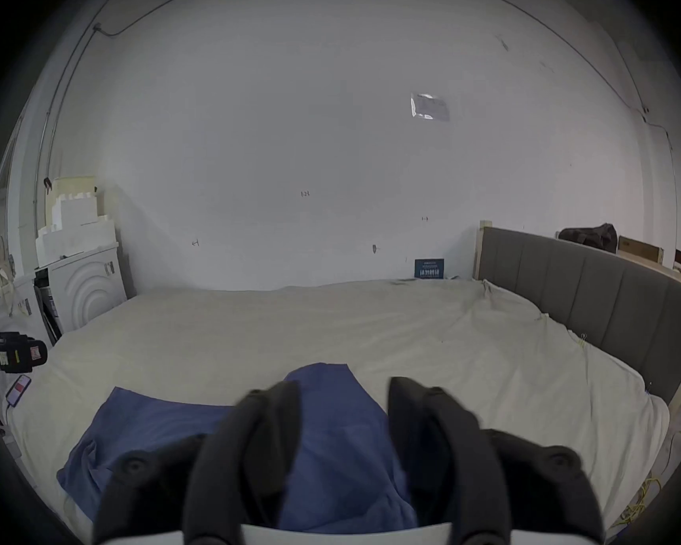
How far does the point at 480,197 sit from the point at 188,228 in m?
1.65

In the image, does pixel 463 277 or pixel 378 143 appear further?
pixel 463 277

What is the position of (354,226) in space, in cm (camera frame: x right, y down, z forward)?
(6.8, -22.9, 110.8)

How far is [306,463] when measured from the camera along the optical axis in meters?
0.26

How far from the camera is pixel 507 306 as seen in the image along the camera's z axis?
27.24 inches

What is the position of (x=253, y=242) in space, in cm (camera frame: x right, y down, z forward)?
(-45.0, -15.7, 110.2)

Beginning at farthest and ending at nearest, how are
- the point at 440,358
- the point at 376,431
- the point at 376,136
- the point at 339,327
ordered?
1. the point at 376,136
2. the point at 339,327
3. the point at 440,358
4. the point at 376,431

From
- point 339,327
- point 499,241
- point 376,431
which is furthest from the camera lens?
point 499,241

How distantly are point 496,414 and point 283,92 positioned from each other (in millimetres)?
1474

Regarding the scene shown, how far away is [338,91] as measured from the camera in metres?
0.92

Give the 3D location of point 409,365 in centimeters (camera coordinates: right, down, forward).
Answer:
(16.4, 21.9, 48.9)

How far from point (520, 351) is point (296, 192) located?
110.4 cm

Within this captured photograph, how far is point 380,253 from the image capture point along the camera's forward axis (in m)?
1.15

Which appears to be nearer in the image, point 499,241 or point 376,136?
point 499,241

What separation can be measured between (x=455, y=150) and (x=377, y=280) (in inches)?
33.29

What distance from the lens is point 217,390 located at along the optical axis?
0.41 metres

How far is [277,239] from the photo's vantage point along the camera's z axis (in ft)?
3.63

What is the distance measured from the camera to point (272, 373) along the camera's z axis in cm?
47.6

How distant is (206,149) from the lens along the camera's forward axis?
956 mm

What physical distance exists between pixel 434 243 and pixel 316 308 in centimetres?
73.6

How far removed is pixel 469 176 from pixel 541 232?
73.5 centimetres

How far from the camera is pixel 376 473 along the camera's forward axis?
23.7cm

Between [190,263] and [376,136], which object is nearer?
[376,136]
